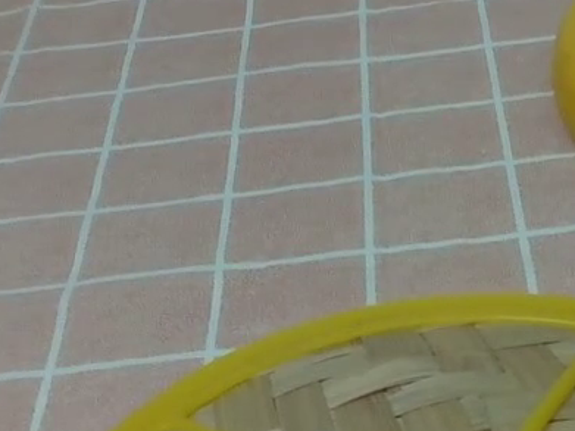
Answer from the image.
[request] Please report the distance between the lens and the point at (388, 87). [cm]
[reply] The image puts the point at (388, 87) at a depth of 46.7 cm.
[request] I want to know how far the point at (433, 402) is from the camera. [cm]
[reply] The camera depth at the point at (433, 402) is 32.8 cm.
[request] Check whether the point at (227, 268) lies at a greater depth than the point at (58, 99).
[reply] No
